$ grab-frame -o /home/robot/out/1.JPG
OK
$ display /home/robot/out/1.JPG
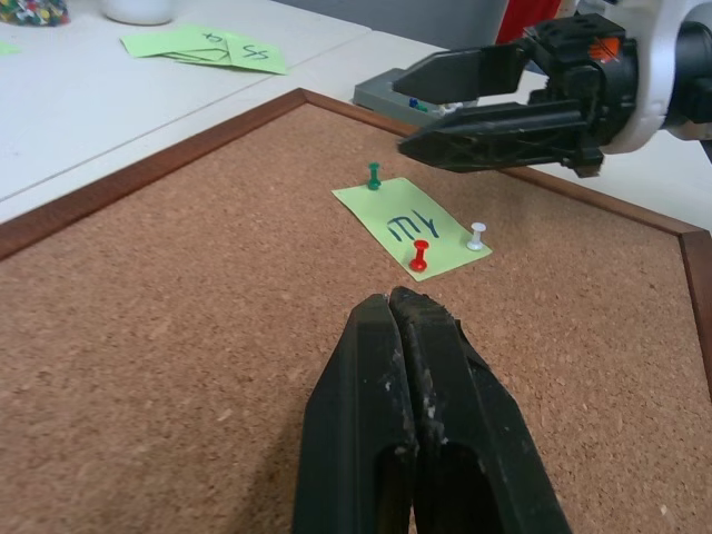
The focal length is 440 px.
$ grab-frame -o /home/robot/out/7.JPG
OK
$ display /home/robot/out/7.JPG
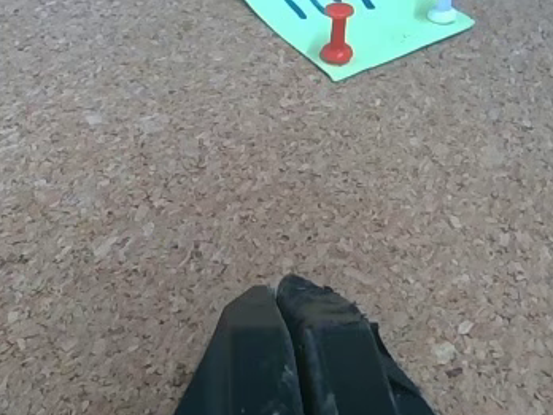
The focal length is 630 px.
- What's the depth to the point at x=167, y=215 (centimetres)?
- About 11.9 cm.
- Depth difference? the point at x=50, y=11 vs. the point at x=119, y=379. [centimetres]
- About 6.8 cm.
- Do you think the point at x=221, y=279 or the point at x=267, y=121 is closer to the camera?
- The point at x=221, y=279.
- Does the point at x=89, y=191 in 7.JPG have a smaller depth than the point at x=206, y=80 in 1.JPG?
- Yes.
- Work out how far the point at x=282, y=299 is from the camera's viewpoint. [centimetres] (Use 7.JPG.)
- About 9.5 cm.
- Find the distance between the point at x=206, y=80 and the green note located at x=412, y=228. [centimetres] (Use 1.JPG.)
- About 24.6 cm.
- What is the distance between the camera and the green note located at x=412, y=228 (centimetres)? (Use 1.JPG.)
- About 22.0 cm.
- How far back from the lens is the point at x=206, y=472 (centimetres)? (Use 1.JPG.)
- About 11.8 cm.
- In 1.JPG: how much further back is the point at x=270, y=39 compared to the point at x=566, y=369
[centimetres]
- About 31.4 cm.
